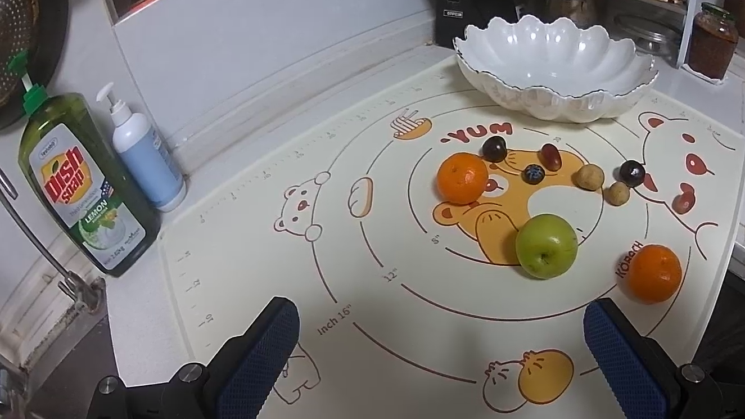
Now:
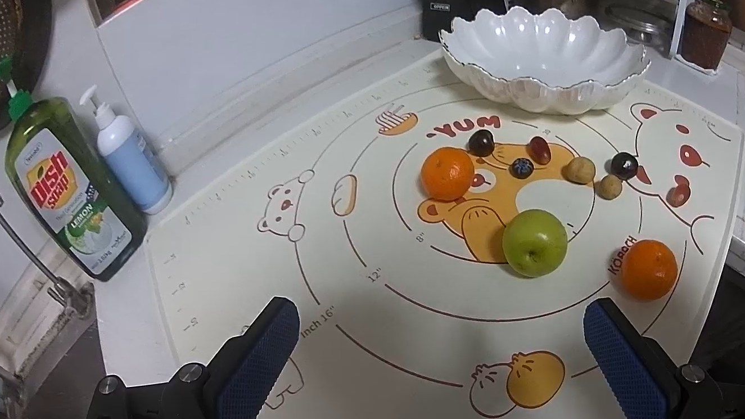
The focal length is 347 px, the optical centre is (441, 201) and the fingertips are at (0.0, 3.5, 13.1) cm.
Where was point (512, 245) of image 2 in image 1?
[525, 248]
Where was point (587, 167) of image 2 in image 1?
[596, 174]
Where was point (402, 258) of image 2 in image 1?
[418, 259]
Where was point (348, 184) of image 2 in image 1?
[364, 187]
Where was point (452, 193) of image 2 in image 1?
[466, 197]
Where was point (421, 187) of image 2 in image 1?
[437, 191]
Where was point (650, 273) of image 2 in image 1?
[656, 276]
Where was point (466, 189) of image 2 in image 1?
[480, 193]
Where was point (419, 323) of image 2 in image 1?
[433, 322]
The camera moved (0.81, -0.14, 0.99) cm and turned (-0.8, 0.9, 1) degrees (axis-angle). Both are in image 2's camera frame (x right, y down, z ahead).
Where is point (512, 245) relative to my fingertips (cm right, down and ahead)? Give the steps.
In image 1: (525, 248)
Lens distortion: small
With the camera's turn undone = (525, 248) rotated by (0.8, -0.9, -1) degrees = (520, 241)
Parallax in x = 520 − 512 = 8 px, too small to triangulate
Depth by eye ≈ 23.8 cm
Right of the camera = (x − centre x) × depth ÷ focal length = (512 − 441) × 23.8 ÷ 347 = 4.9 cm
Down from the camera = (y − centre y) × depth ÷ focal length = (245 − 201) × 23.8 ÷ 347 = 3.0 cm
From the fingertips = (right, down, depth) − fingertips = (4.9, 3.0, 23.8) − (0.0, 3.5, 13.1) = (4.9, -0.5, 10.7) cm
If I closed now, would that point be between the fingertips? no
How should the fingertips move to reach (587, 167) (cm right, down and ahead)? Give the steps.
In image 1: (596, 174)
Lens distortion: small
With the camera's turn undone = (596, 174) rotated by (0.8, -0.9, -1) degrees = (589, 167)
Parallax in x = 589 − 587 = 2 px, too small to triangulate
Depth by eye ≈ 30.3 cm
Right of the camera ≈ 13.7 cm
Down from the camera ≈ -3.2 cm
From the fingertips = (right, down, depth) − fingertips = (13.7, -3.2, 30.3) − (0.0, 3.5, 13.1) = (13.7, -6.7, 17.2) cm
If I closed now, would that point be between the fingertips? no
